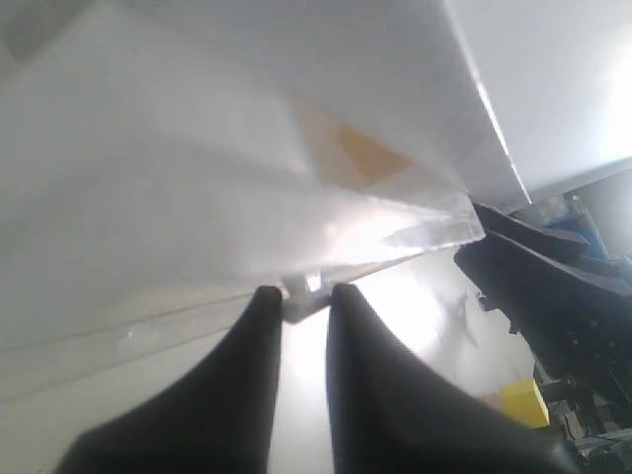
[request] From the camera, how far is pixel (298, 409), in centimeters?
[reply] I'd say 41.2cm.
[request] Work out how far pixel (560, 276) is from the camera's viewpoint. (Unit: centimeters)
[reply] I'd say 22.2cm.
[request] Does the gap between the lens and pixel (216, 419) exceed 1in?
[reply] Yep.
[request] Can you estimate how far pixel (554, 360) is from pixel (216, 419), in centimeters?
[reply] Just about 20.9cm.
